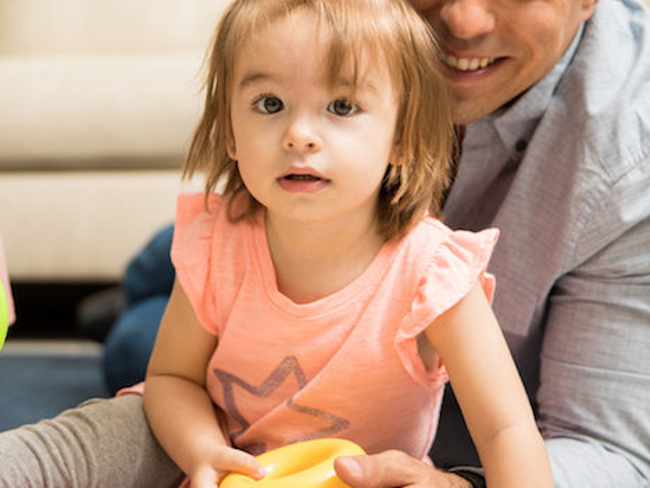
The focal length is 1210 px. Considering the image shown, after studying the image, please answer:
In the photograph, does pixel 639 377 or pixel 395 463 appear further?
pixel 639 377

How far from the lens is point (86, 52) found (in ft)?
9.85

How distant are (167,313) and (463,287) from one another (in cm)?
29

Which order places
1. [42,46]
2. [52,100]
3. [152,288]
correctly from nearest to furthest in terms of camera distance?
[152,288]
[52,100]
[42,46]

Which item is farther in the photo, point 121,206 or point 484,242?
point 121,206

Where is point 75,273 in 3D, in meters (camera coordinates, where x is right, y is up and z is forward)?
(-0.50, -0.06, 2.41)

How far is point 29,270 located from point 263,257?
1.40 m

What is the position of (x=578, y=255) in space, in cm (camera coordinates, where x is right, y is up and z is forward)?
(25, -1, 125)

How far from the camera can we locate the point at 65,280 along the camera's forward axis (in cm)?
246

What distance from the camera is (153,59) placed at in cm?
246

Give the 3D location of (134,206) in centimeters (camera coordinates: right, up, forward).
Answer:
(-38, 7, 240)

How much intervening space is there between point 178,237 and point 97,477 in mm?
230

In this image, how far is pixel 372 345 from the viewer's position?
1.05 m

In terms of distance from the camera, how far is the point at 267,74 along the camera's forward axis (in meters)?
1.02

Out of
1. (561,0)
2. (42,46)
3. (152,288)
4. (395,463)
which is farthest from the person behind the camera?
(42,46)

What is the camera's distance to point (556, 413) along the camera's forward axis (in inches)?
48.5

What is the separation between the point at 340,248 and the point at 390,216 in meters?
0.05

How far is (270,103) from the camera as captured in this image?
103 cm

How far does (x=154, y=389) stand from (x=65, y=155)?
52.8 inches

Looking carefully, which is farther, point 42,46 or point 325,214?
point 42,46

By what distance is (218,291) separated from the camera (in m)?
1.10

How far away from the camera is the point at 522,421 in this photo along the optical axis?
102 centimetres

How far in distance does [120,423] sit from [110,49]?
201 centimetres
